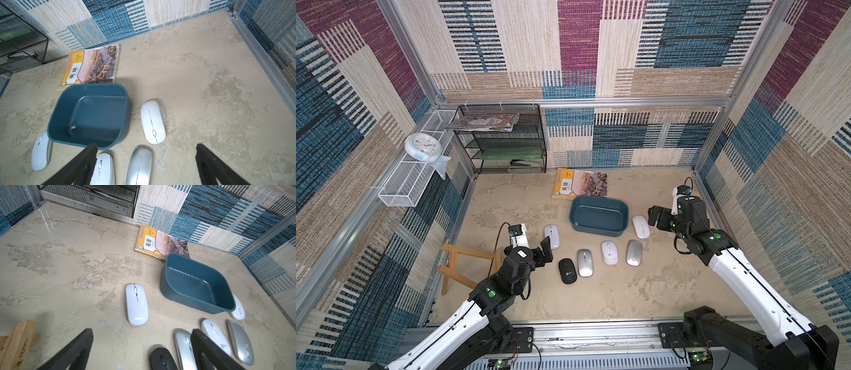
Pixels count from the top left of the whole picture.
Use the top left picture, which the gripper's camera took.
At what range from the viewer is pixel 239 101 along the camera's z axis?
0.898 ft

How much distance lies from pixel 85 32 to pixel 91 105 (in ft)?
1.047

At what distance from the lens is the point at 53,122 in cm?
32.3

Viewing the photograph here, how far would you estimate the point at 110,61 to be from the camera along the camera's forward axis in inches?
16.77

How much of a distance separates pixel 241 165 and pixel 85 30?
2.200 feet

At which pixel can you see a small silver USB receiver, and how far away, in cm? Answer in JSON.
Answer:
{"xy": [73, 125], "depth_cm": 36.3}

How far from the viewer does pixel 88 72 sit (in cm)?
43.3

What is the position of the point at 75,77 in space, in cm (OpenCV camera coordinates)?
(-30.4, -5.5, 44.3)

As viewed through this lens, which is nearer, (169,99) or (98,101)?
(169,99)

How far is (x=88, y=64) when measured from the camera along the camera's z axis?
453mm

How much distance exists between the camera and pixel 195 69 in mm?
339

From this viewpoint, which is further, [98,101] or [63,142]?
[98,101]

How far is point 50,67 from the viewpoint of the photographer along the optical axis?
0.537m

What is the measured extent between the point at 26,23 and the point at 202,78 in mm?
684

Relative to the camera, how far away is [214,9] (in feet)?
1.429

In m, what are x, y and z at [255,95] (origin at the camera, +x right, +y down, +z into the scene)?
(0.285, 0.010, 0.270)

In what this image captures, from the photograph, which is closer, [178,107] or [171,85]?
[178,107]

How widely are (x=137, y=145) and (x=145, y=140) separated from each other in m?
0.027
